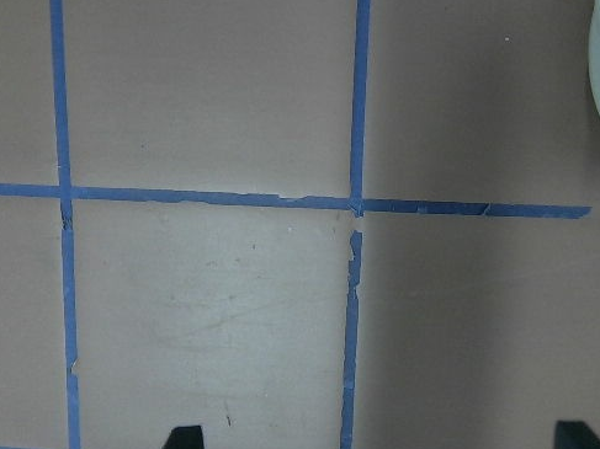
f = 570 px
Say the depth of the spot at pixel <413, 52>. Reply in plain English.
The spot at pixel <413, 52> appears at a camera distance of 43.1 cm.
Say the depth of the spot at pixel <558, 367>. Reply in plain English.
The spot at pixel <558, 367> appears at a camera distance of 45.9 cm.
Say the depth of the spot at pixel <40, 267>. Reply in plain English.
The spot at pixel <40, 267> appears at a camera distance of 49.0 cm.
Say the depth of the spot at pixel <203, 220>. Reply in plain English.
The spot at pixel <203, 220> appears at a camera distance of 46.9 cm.
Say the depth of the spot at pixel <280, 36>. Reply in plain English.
The spot at pixel <280, 36> appears at a camera distance of 43.9 cm.
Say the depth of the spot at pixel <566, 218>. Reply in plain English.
The spot at pixel <566, 218> appears at a camera distance of 43.9 cm.
